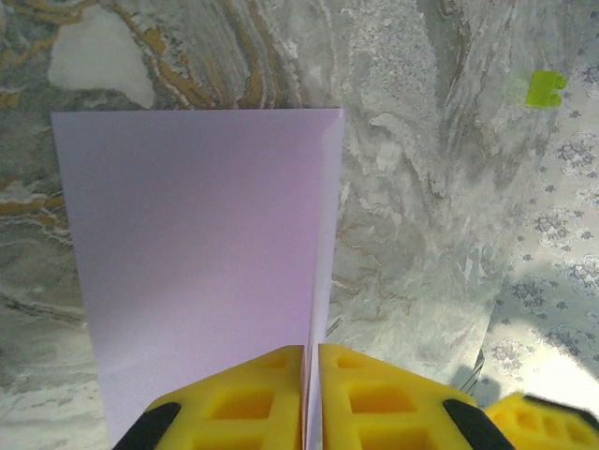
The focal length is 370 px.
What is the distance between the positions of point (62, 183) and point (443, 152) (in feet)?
0.697

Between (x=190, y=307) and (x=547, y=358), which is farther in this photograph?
(x=547, y=358)

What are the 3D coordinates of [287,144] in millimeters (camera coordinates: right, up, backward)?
(-6, 27, -125)

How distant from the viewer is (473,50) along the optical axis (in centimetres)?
22.3

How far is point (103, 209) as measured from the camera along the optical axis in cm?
8.6

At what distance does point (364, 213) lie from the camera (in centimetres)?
17.9

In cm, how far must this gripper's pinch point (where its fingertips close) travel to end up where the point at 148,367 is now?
5.0

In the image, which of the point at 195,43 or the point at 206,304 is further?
the point at 206,304

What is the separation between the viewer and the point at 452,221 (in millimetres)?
286

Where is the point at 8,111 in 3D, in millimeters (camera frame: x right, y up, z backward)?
(-55, 21, -68)

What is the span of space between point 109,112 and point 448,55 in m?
0.184

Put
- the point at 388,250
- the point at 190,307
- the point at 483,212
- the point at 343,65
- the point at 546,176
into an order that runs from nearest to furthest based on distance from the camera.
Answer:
the point at 190,307 < the point at 343,65 < the point at 388,250 < the point at 483,212 < the point at 546,176

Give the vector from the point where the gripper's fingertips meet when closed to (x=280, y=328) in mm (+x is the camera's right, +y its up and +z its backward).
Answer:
(-11, -7, -59)

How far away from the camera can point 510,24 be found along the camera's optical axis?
261mm

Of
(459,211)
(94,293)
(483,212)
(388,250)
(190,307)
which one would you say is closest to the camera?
(94,293)

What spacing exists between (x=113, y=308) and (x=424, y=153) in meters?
0.178

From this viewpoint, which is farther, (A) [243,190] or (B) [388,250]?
(B) [388,250]

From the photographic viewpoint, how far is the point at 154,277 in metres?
0.101

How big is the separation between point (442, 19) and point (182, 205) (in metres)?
0.164

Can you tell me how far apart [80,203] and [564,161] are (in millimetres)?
671

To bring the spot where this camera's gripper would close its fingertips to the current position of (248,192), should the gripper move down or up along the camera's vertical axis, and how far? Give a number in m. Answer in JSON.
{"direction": "up", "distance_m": 0.046}

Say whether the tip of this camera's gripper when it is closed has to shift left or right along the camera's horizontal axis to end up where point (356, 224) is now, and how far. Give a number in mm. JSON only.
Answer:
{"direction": "right", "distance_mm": 24}

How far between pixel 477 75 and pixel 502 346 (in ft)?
1.795

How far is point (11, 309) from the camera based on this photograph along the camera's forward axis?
0.077m

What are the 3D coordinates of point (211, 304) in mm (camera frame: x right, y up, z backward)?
(-30, -26, -119)

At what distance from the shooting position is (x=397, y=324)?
25.9 cm

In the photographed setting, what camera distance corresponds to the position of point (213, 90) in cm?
9.9
